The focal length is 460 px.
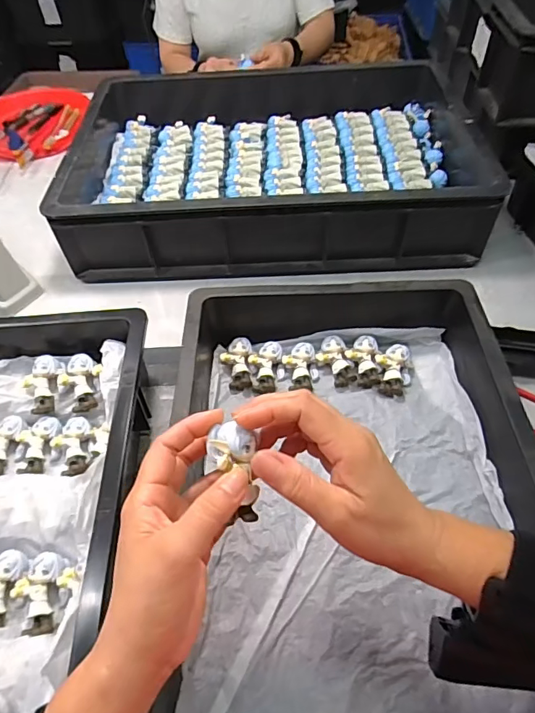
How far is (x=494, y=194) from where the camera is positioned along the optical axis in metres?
0.555

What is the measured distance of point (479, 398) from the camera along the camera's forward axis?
452 millimetres

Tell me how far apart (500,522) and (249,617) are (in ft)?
0.746

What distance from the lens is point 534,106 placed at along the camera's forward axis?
0.636 meters

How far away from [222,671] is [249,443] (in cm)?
20.4

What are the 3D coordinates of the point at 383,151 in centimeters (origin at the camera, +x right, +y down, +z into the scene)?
(18.5, -32.7, 73.8)

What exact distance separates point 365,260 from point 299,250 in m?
0.094

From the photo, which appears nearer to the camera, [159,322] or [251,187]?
[159,322]

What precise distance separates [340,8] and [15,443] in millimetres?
1869

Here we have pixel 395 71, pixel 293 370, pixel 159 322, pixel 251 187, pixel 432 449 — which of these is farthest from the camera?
pixel 395 71

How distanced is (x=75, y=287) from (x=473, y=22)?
0.723 metres

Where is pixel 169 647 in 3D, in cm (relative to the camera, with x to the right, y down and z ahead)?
(-4.9, 14.4, 23.0)

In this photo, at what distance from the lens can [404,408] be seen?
49.8 centimetres

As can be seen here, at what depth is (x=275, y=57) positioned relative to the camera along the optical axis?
0.913 meters

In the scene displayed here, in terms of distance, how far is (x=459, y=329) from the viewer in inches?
19.71

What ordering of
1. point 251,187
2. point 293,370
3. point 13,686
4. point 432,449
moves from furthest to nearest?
point 251,187 → point 293,370 → point 432,449 → point 13,686

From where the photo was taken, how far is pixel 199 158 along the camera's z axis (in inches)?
29.16

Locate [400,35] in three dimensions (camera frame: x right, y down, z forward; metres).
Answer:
(0.527, -1.270, 1.834)

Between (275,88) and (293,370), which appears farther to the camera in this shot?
(275,88)

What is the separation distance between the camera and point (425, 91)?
776 millimetres

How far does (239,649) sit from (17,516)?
0.224 meters

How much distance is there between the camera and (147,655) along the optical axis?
220mm
